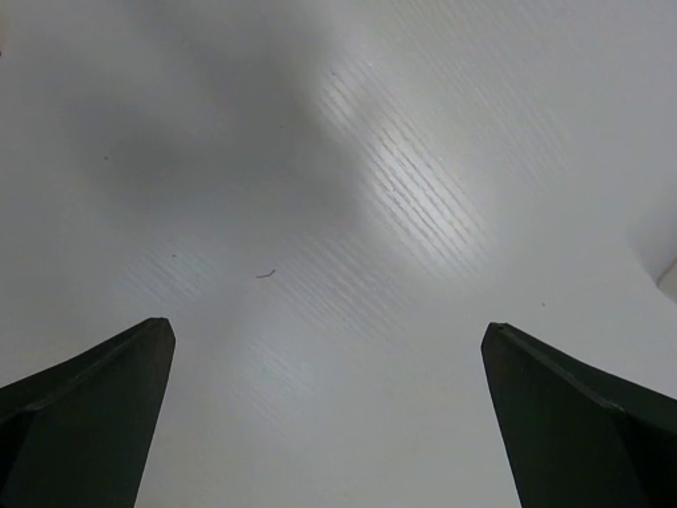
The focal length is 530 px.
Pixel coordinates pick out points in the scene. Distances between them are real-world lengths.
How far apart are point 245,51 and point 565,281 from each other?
217 mm

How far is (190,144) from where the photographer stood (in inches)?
10.38

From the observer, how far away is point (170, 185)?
26.9 centimetres

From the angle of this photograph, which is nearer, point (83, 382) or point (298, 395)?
point (83, 382)

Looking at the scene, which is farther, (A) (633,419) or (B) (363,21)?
(B) (363,21)

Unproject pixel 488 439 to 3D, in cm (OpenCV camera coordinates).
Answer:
(9.7, 12.0, 33.6)

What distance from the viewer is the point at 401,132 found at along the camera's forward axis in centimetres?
27.0

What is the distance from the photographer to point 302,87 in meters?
0.26

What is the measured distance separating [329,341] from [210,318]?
0.226ft

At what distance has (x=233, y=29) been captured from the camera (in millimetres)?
248

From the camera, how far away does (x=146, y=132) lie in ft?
0.85

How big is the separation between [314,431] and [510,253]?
16.0cm

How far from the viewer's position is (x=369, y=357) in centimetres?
31.0

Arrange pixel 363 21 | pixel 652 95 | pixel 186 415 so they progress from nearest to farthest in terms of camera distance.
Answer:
pixel 363 21 < pixel 652 95 < pixel 186 415

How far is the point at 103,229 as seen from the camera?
0.898ft

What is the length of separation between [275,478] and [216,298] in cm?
13.0

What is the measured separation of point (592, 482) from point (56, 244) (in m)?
0.27

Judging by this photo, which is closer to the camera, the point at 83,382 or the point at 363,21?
the point at 83,382

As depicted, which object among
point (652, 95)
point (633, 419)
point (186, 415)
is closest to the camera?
point (633, 419)

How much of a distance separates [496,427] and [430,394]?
0.05 metres

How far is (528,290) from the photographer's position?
0.30 metres

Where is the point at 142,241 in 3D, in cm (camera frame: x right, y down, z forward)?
(-10.4, -0.7, 27.8)

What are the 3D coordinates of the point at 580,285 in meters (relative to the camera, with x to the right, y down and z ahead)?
(0.141, 0.018, 0.306)
